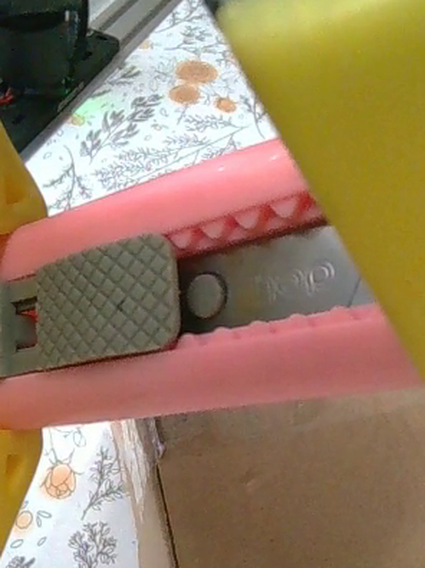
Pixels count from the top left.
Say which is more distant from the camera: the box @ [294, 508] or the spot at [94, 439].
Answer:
The spot at [94, 439]
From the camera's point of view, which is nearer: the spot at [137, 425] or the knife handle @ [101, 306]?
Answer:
The knife handle @ [101, 306]
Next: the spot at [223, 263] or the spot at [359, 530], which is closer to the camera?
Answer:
The spot at [223, 263]
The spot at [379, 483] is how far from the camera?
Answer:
~14.7 cm
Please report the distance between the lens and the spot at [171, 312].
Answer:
~6.6 cm
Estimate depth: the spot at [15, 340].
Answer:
~7.9 cm
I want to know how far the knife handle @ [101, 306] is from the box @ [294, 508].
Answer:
~9.5 cm
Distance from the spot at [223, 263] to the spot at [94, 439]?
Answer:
~27.0 cm
